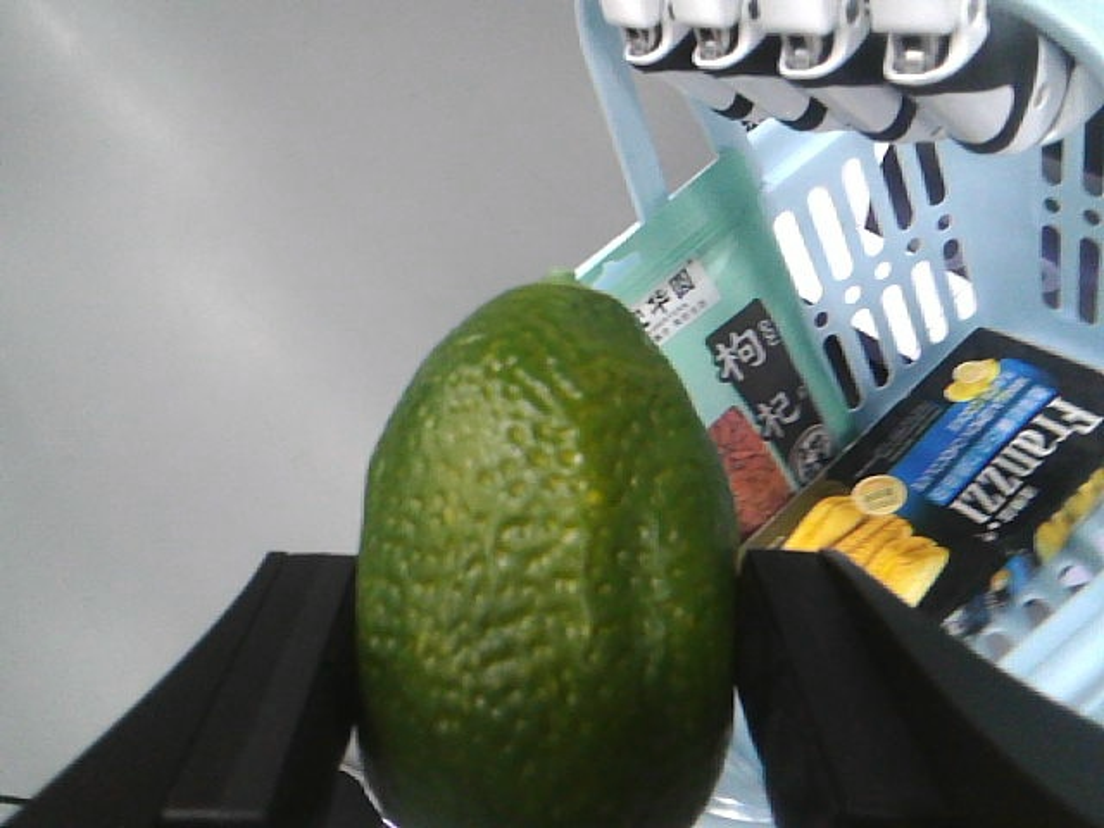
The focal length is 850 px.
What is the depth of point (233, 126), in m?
1.616
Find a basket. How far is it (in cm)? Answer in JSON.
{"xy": [918, 245], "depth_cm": 43.0}
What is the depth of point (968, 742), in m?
0.077
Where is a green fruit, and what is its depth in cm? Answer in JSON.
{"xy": [549, 542], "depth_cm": 10.2}
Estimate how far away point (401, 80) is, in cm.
158.8
